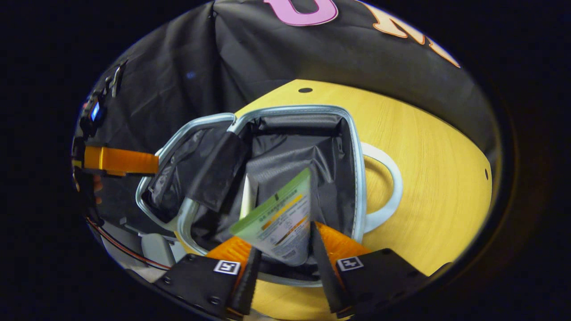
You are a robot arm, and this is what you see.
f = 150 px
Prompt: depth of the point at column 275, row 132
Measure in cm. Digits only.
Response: 30.6

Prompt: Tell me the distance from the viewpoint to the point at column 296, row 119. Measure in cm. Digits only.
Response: 26.9

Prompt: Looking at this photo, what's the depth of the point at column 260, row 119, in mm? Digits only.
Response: 287

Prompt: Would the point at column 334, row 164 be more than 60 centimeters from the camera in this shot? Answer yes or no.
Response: No

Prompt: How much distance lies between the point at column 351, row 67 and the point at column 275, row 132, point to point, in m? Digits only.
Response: 0.442

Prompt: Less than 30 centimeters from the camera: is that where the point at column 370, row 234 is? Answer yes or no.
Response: Yes

